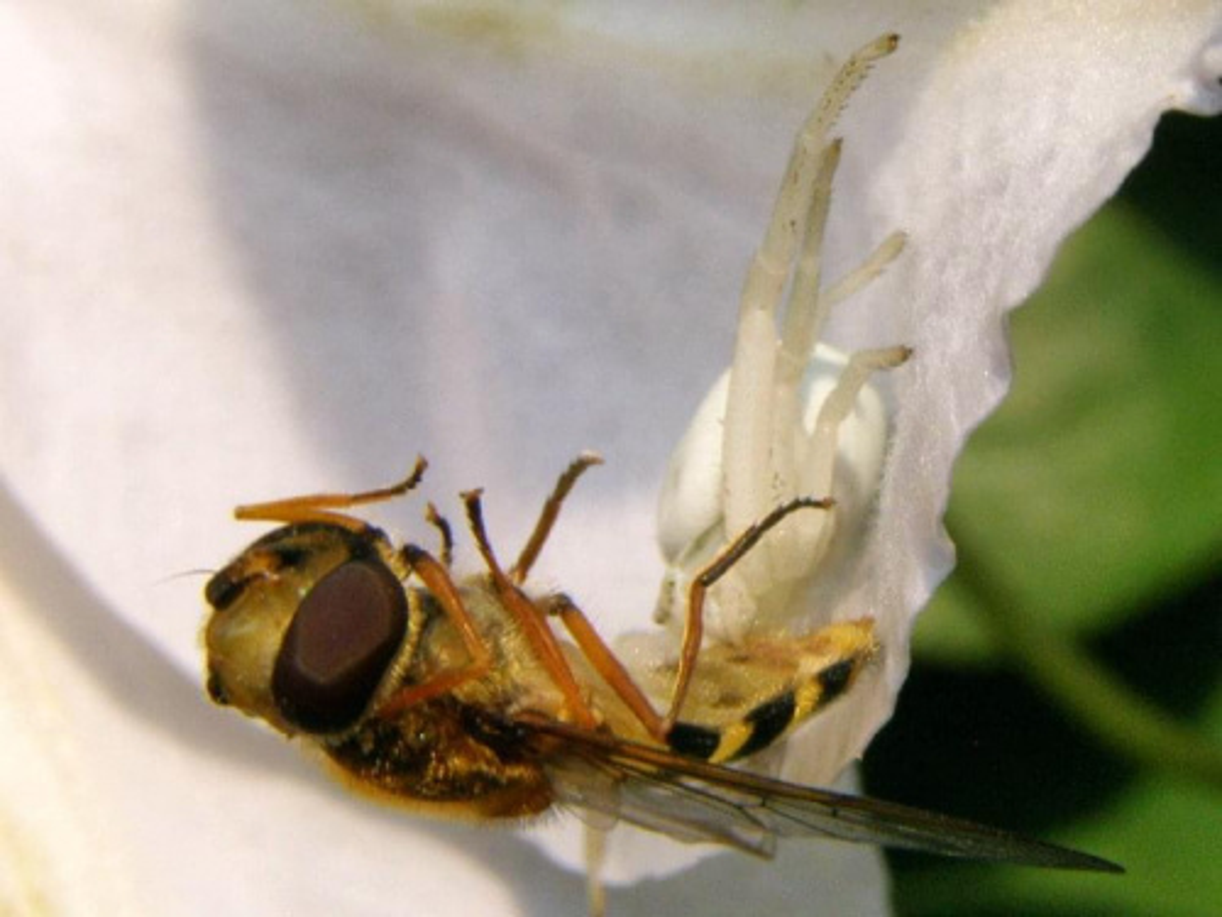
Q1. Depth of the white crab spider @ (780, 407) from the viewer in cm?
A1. 6.6 centimetres

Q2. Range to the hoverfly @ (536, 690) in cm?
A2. 6.2 centimetres

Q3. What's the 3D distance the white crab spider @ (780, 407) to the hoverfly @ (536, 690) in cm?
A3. 0.7 centimetres

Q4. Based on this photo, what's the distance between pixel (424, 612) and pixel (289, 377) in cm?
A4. 1.4 centimetres

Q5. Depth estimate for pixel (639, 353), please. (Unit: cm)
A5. 7.5 centimetres

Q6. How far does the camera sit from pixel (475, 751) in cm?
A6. 6.3 centimetres

